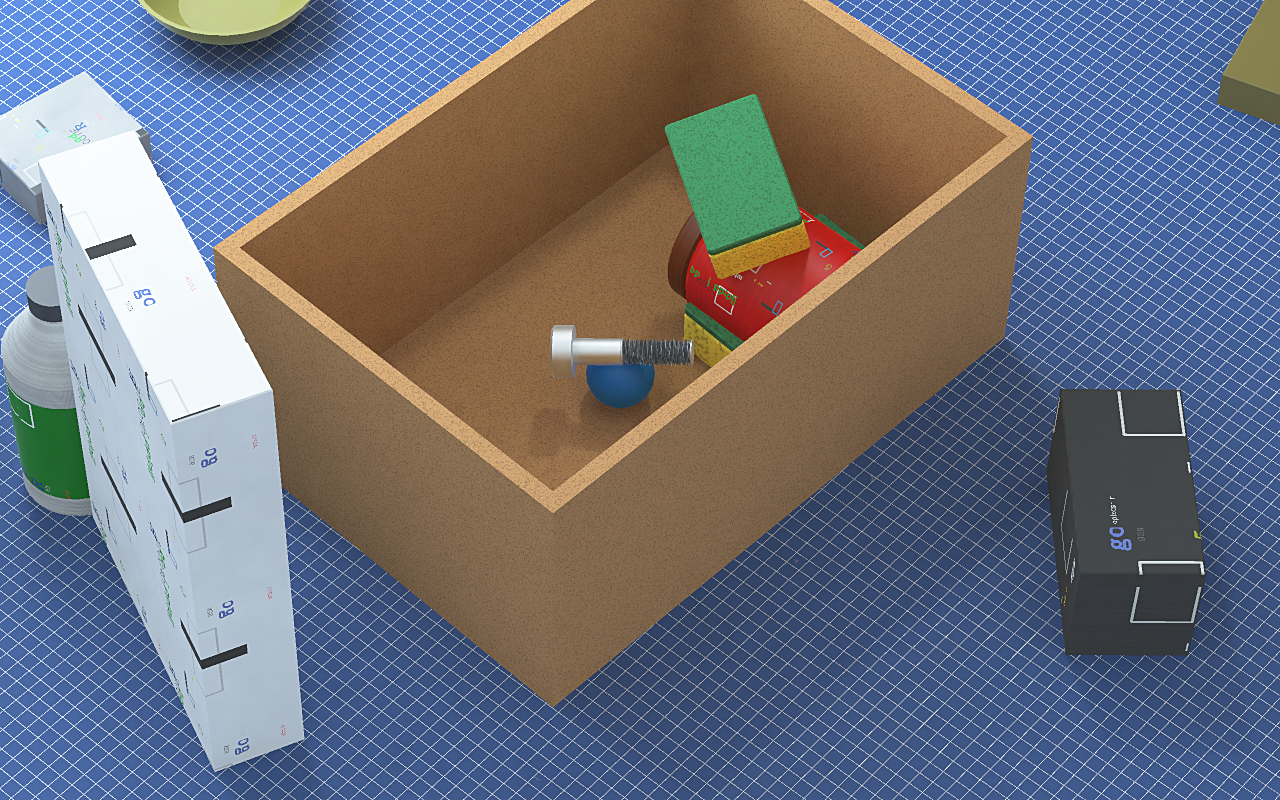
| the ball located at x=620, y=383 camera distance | 2.09 m. |
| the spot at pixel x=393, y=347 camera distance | 2.14 m. |
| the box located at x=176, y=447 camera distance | 1.74 m. |
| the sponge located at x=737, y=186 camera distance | 2.06 m. |
